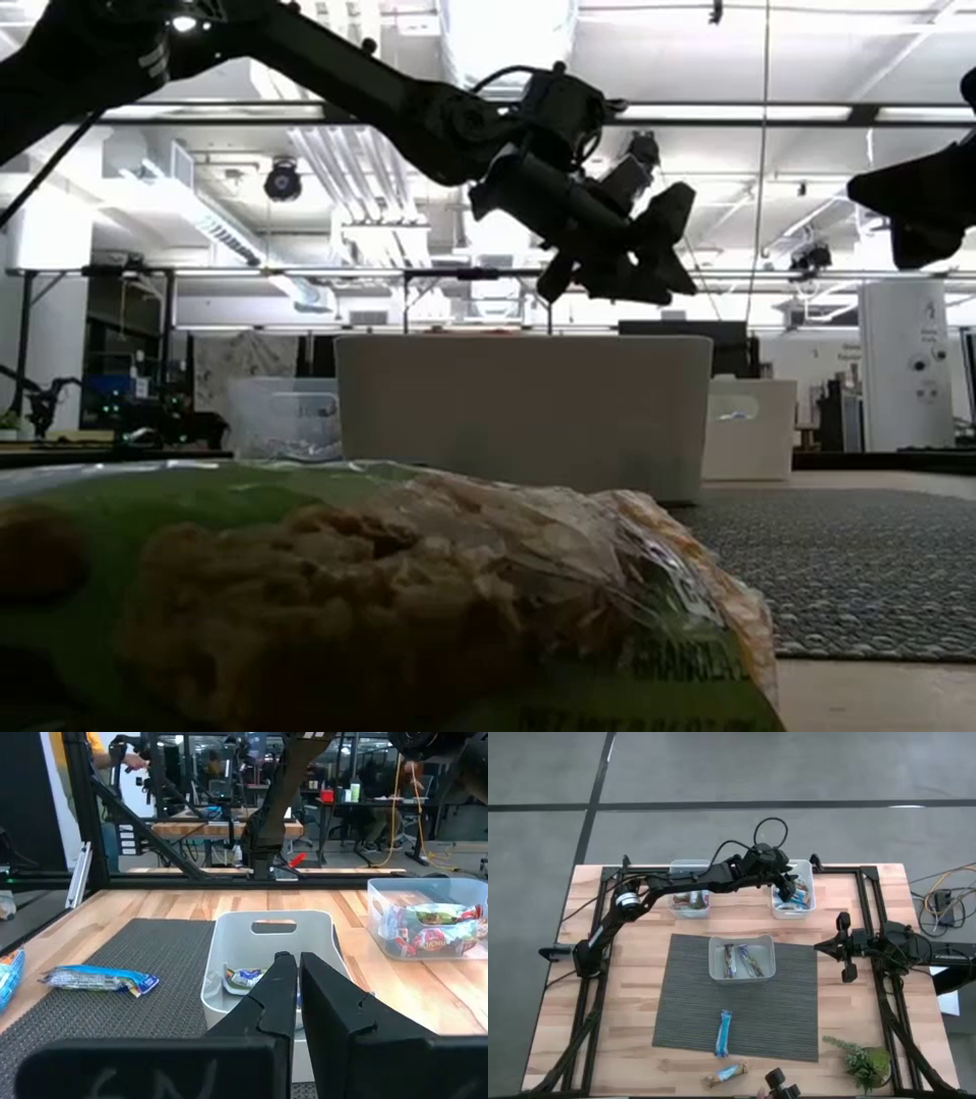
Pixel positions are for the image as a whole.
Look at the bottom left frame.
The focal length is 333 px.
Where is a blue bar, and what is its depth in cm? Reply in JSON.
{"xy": [98, 978], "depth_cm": 38.3}
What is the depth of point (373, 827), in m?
3.88
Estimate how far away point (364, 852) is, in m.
3.98
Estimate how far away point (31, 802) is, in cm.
254.5
